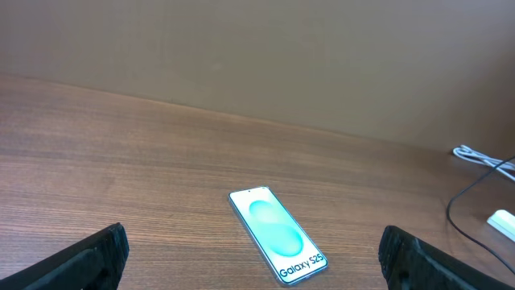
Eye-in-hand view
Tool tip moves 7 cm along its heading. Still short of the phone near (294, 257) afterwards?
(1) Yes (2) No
(1) Yes
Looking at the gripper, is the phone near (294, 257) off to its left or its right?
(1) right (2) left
(1) right
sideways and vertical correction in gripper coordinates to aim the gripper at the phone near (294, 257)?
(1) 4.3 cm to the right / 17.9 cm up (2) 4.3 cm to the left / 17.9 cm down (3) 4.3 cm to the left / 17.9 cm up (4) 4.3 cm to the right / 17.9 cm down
(4) 4.3 cm to the right / 17.9 cm down
